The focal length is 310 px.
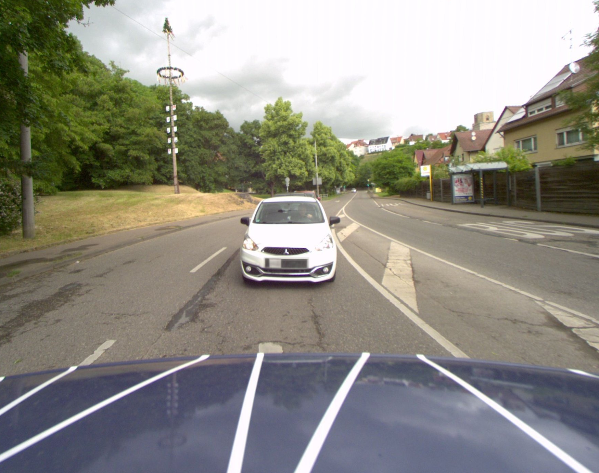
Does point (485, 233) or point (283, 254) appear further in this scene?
point (485, 233)

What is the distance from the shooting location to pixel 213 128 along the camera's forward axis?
59703mm

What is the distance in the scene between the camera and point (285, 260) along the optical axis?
191 inches

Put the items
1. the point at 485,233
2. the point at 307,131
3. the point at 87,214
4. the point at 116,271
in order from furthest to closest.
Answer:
1. the point at 307,131
2. the point at 87,214
3. the point at 485,233
4. the point at 116,271

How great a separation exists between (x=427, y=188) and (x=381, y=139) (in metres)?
7.86

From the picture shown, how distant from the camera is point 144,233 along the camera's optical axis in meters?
12.5

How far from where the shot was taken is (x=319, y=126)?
59855 mm

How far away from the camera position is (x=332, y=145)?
199 ft

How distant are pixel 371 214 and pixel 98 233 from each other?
1654 cm

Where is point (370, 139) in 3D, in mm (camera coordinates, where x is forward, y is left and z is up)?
(37450, -8178, 11655)

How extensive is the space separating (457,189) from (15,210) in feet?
84.5

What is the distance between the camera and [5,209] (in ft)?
32.2

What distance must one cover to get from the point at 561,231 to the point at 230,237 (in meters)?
11.3

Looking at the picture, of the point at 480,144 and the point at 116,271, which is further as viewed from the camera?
the point at 480,144

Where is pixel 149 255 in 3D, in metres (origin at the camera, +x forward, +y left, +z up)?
(8.53, 4.31, -0.56)

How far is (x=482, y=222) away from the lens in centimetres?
1502

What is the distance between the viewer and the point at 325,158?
58.7 m

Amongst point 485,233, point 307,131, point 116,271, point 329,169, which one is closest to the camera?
point 116,271

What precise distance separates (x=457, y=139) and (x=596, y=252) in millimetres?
52447

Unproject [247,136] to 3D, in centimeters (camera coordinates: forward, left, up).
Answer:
(5904, 1058, 1965)

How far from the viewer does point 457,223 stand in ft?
49.0

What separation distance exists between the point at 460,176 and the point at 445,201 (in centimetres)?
438

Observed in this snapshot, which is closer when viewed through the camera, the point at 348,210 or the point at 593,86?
the point at 593,86
